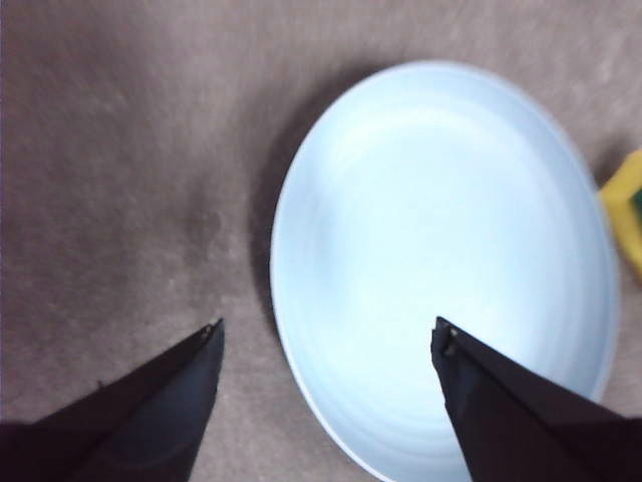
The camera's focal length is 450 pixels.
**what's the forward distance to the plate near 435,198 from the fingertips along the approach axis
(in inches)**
Roughly 4.9in.

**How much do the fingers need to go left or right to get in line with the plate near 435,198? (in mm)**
58mm to the right.

